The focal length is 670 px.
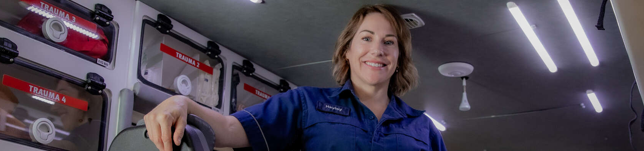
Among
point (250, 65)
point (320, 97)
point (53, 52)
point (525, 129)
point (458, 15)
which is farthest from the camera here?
point (525, 129)

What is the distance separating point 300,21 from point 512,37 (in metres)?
1.22

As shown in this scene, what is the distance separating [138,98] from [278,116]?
149 centimetres

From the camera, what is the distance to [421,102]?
17.1 feet

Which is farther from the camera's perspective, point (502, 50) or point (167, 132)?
point (502, 50)

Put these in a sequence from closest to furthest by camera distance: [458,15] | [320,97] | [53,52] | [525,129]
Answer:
[320,97] < [53,52] < [458,15] < [525,129]

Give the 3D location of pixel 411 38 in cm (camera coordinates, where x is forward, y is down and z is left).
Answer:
(373, -21, -50)

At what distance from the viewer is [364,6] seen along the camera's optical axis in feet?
9.14

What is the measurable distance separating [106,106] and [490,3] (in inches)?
72.2

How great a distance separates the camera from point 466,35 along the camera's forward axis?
3712 millimetres

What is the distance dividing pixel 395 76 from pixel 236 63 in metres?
1.76

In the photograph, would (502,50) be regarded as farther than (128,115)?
Yes

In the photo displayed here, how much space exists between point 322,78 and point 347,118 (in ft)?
8.96

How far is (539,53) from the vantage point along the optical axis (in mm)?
3941

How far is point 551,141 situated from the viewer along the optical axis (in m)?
6.61

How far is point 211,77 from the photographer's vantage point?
371 cm

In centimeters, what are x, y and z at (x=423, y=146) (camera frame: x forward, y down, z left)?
(194, 21, -30)

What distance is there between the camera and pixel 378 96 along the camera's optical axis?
2.06m

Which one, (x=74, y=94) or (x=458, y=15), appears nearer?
(x=74, y=94)

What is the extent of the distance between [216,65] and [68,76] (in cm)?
117

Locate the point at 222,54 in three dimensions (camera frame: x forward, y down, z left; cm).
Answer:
(385, -12, 56)

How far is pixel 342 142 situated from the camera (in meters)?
1.78

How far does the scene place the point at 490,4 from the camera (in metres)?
3.25
